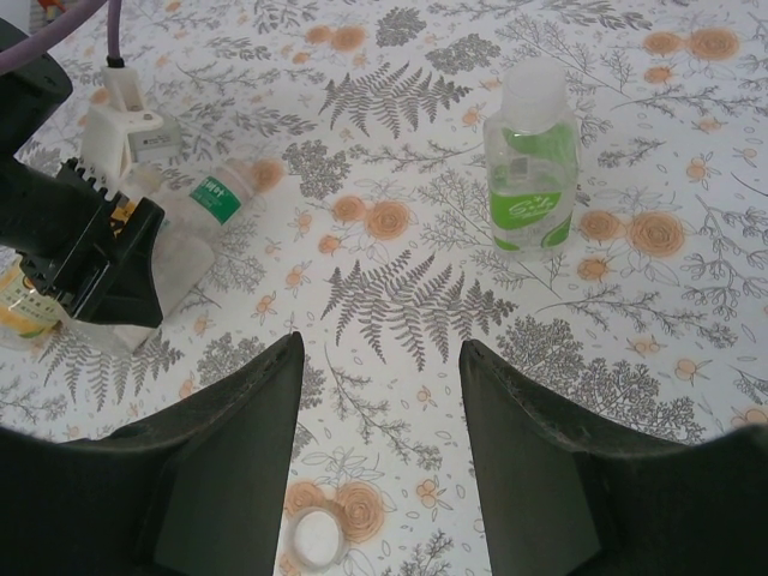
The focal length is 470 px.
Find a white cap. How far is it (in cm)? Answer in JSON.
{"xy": [316, 537], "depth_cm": 33.1}
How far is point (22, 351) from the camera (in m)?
0.462
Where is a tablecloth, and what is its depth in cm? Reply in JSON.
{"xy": [395, 96], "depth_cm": 48.1}
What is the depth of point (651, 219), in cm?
36.7
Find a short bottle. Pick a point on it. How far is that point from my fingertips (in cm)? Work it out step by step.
Where the fingertips would meet: at (380, 347), depth ≈ 14.9 cm
Short bottle: at (532, 180), depth ≈ 28.2 cm
Forward = object depth - fingertip depth = 28.2 - 14.9 = 13.3 cm
Right of the fingertips ≈ 8.9 cm
Down from the fingertips ≈ -8.2 cm
Distance = √(forward² + right² + down²) = √(13.3² + 8.9² + (-8.2)²) = 18.0 cm
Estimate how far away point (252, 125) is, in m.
0.513
